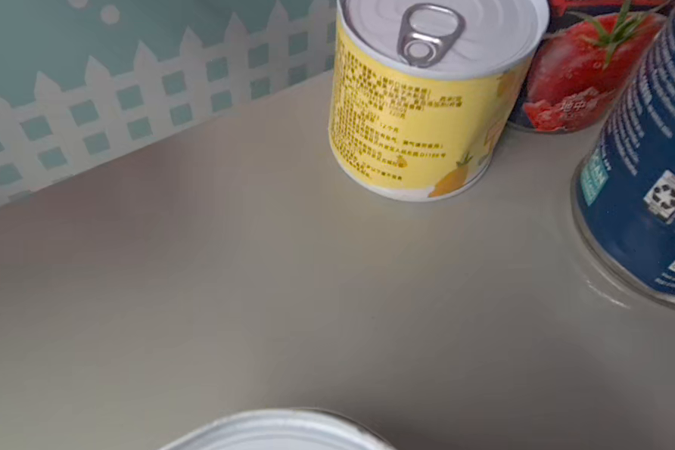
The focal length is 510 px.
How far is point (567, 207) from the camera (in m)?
0.214
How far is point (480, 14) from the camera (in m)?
0.185
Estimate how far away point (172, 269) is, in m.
0.203
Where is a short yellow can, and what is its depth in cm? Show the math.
Location: (443, 9)
Edge pixels: (338, 31), (511, 105)
Span in the image = √((511 - 338)² + (105 - 31)²) = 188 px
Real span ≈ 6.7 cm
Depth = focal length · real span / span in the image = 510 · 6.7 / 188 = 18.2 cm
